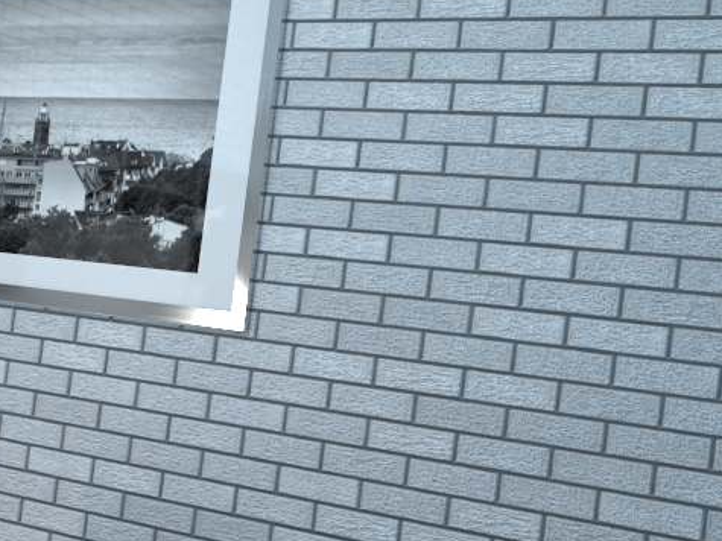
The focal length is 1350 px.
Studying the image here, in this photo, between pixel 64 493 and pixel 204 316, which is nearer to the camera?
pixel 204 316

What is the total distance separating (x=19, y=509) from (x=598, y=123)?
1.91 meters

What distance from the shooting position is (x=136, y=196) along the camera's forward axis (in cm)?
356

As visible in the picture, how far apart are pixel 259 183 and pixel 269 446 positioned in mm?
642

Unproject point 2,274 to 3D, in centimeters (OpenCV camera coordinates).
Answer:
(-98, 1, 380)

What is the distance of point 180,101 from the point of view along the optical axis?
138 inches

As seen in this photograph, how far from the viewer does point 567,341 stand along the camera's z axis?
9.43ft

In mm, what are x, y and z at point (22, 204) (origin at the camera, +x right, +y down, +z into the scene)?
(-923, -180, 3783)

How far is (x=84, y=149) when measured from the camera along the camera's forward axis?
3.68 metres

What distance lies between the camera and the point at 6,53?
387 centimetres

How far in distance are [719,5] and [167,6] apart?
4.87 feet

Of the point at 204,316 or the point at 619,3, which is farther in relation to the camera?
the point at 204,316

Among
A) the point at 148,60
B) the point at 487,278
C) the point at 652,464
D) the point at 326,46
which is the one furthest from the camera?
the point at 148,60

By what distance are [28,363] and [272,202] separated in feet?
2.93

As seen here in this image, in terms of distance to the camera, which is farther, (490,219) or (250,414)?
(250,414)

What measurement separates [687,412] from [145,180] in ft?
5.16

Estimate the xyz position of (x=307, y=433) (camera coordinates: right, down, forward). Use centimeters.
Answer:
(-13, 39, 322)

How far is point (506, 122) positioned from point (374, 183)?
36 cm

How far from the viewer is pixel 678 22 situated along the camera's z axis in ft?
9.22

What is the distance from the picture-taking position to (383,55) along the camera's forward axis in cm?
321

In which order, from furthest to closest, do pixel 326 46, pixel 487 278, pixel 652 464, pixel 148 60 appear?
pixel 148 60 > pixel 326 46 > pixel 487 278 > pixel 652 464

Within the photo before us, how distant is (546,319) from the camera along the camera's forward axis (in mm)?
2908

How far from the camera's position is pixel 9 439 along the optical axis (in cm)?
374
